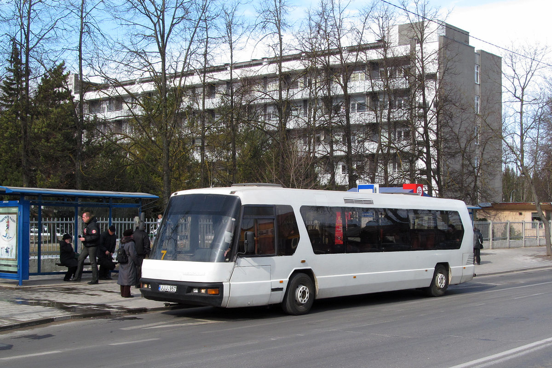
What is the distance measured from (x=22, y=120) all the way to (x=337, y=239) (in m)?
15.3

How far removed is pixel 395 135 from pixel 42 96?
21354 millimetres

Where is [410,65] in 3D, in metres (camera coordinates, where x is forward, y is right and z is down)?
(30.70, 7.56, -6.68)

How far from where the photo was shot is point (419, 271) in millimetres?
14438

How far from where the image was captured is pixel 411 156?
30.9m

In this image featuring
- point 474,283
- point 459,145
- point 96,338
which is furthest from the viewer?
point 459,145

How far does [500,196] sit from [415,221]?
47.4m

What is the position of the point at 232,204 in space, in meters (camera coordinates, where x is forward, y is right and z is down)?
(10.68, -0.86, 0.41)

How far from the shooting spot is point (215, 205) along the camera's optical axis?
426 inches

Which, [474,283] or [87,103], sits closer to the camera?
[474,283]

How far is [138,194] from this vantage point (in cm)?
1738

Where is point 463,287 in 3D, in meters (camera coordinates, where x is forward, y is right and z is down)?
(17.83, 6.12, 3.39)

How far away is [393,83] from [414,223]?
17105 mm

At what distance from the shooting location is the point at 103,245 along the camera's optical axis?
15.7m

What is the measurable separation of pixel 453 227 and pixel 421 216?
157 centimetres

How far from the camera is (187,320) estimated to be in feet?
34.9

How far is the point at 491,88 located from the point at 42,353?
53.9 metres

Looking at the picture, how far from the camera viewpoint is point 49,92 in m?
24.3

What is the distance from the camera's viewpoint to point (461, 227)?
638 inches

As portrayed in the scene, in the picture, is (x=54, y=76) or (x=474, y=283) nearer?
(x=474, y=283)

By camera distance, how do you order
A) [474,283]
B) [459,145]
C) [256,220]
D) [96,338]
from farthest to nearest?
[459,145] → [474,283] → [256,220] → [96,338]

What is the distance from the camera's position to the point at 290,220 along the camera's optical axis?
453 inches

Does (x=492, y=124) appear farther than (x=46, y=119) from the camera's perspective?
Yes
